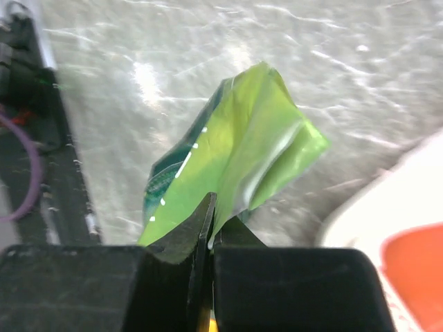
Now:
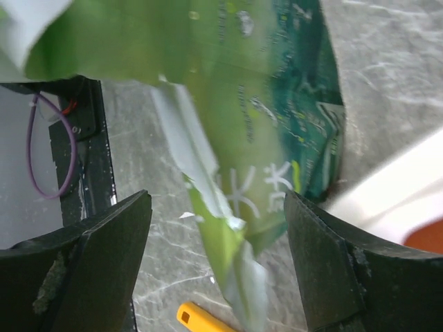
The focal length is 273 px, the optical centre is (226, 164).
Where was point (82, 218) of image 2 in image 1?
[52, 241]
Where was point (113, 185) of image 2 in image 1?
[87, 202]
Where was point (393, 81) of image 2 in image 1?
[346, 119]
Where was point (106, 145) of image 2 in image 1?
[75, 161]
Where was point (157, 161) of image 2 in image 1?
[143, 178]
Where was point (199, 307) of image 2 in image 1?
hidden
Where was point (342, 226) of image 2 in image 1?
on the gripper
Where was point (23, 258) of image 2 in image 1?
on the gripper
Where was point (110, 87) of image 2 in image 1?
[74, 97]
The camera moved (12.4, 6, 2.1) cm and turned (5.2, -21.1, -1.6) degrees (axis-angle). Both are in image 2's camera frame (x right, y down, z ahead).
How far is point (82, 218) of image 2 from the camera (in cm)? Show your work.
Match in image 1: (52, 241)
Lens distortion: small
Without the rotation = (52, 241) rotated by (-5.2, 21.1, 1.6) degrees = (166, 252)
Shift in x = 166 − 82 = 84 px
Pixels from centre = 166 − 226 = -60 px
Depth = (focal length × move right − pixels from centre × move ahead) / shift = (273 × 12.4 − (-60) × 2.1) / 84 = (3385.2 − (-126)) / 84 = 3511.2 / 84 = 41.8 cm
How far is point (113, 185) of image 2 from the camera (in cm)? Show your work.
Match in image 1: (87, 202)
Lens distortion: small
Without the rotation = (87, 202) rotated by (-5.2, 21.1, 1.6) degrees = (196, 220)
Shift in x = 196 − 113 = 83 px
Pixels from centre = 196 − 226 = -30 px
Depth = (focal length × move right − pixels from centre × move ahead) / shift = (273 × 12.4 − (-30) × 2.1) / 83 = (3385.2 − (-63)) / 83 = 3448.2 / 83 = 41.5 cm
